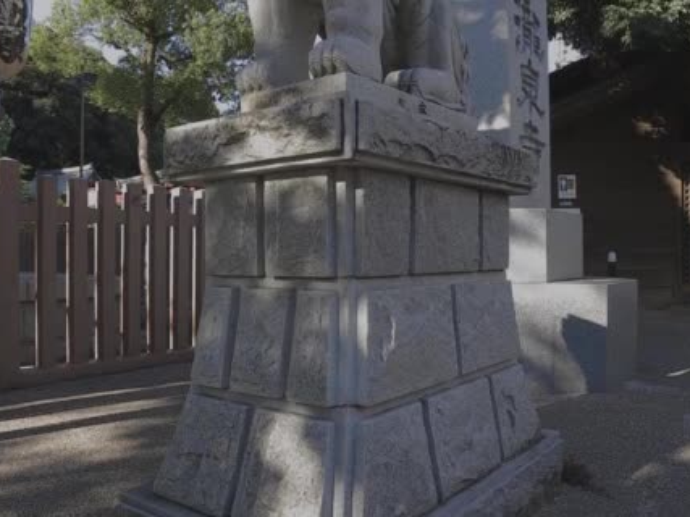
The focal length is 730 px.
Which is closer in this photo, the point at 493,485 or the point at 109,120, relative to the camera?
the point at 493,485

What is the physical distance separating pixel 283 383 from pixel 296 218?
21.2 inches

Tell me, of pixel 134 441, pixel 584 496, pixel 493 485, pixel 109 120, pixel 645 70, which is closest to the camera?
pixel 493 485

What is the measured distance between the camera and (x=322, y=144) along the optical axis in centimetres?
216

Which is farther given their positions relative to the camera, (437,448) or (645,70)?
(645,70)

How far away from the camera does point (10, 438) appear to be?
4.03 m

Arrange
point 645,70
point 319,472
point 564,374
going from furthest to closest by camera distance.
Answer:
point 645,70
point 564,374
point 319,472

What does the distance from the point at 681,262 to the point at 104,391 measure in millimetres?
12636

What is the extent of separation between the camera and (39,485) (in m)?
3.26

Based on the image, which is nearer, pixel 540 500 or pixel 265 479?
pixel 265 479

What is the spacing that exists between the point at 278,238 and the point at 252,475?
78 centimetres

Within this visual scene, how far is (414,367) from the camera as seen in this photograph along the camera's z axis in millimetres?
2500

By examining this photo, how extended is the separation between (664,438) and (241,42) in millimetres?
16820

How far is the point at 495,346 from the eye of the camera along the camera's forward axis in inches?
125

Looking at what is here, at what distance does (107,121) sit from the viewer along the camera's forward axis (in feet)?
119

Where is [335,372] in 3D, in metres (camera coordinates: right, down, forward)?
(-0.03, 0.35, 2.26)

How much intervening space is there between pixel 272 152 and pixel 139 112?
18545mm

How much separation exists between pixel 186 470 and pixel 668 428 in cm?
320

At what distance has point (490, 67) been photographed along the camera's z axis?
582cm

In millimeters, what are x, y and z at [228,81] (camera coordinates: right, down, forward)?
(-3206, -4874, 19922)

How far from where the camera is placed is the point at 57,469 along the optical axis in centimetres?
349

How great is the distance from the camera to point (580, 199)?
14867mm

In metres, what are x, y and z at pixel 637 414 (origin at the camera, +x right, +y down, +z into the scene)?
(1.89, 1.01, 4.86)
